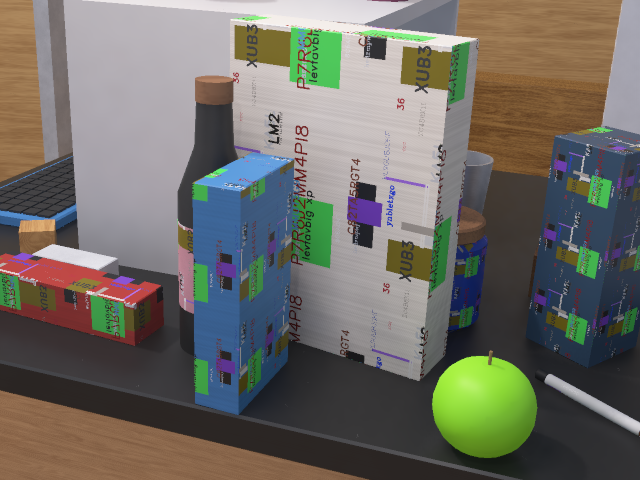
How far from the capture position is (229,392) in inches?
25.21

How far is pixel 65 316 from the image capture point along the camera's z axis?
2.491ft

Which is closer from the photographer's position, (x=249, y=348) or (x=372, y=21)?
(x=249, y=348)

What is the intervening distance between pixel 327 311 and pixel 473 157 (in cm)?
33.0

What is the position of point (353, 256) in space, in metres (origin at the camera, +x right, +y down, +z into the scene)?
(0.027, 0.013, 0.699)

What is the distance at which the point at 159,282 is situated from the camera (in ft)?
2.83

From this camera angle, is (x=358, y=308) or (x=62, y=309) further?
(x=62, y=309)

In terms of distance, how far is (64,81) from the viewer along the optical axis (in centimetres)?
321.0

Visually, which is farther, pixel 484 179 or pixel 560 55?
pixel 560 55

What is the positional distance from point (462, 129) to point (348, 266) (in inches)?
5.70

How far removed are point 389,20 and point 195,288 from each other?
356 mm

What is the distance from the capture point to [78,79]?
0.84m

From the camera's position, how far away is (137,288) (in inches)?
29.66

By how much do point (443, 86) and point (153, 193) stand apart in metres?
0.36

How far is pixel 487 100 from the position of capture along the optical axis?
3201 mm

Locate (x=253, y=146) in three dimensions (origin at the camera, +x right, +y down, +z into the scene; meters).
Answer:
(-0.056, -0.078, 0.719)

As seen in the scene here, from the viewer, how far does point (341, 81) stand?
658mm

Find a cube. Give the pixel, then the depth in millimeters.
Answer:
(36, 235), 886 millimeters
